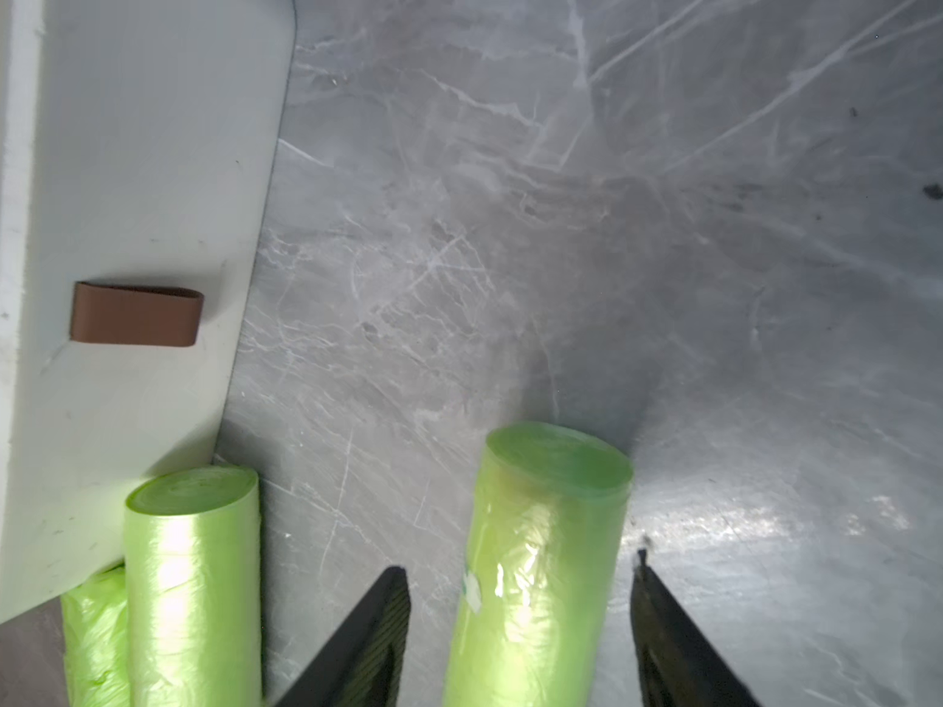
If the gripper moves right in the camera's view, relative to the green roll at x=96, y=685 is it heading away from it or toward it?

away from it

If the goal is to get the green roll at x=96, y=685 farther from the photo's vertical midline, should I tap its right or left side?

right

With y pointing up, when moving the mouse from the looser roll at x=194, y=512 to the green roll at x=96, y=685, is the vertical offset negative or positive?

negative

